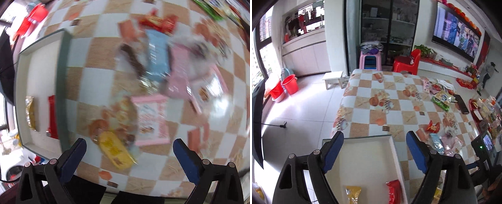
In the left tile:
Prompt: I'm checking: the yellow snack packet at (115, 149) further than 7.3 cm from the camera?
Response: Yes

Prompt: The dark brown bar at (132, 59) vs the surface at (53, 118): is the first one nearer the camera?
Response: Yes

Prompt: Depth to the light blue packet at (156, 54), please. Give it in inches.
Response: Approx. 6 in

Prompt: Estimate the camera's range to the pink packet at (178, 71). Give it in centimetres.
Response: Approx. 15 cm

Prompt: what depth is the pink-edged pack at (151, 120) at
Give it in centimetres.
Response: Approx. 16 cm

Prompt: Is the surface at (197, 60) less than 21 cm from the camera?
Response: Yes

